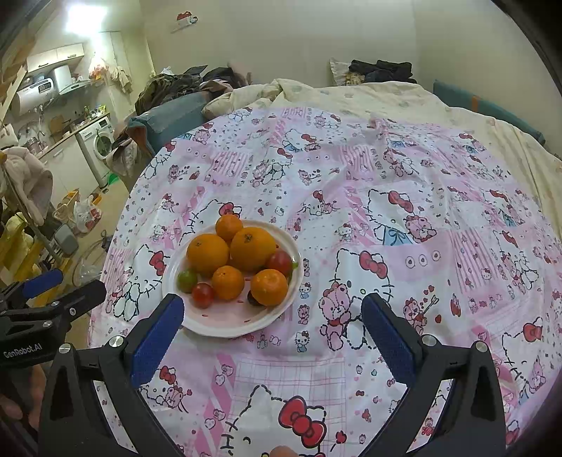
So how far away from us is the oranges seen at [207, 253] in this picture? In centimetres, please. 28.1 cm.
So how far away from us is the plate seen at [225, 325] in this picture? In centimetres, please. 24.0 cm.
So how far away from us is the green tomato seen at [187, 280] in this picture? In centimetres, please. 27.8 cm.
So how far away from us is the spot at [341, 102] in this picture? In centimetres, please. 85.8 cm.
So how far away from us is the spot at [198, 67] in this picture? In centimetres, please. 98.7 cm.
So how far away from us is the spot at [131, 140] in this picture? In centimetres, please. 67.1 cm.
